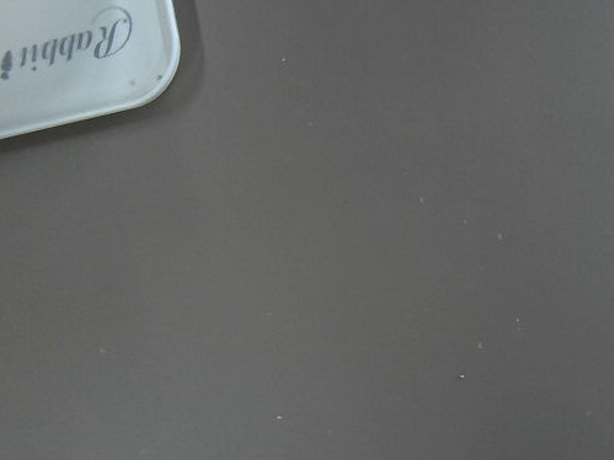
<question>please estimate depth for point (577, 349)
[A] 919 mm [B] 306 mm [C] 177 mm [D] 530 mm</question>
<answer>B</answer>
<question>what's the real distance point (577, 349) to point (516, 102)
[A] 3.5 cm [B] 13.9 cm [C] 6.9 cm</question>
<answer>B</answer>
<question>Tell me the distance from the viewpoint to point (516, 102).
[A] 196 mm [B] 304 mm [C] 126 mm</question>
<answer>B</answer>
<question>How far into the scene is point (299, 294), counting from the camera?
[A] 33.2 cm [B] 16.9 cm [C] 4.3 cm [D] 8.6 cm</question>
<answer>A</answer>
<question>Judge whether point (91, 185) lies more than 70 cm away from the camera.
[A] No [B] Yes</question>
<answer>A</answer>
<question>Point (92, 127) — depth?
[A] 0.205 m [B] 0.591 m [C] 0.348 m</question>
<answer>C</answer>
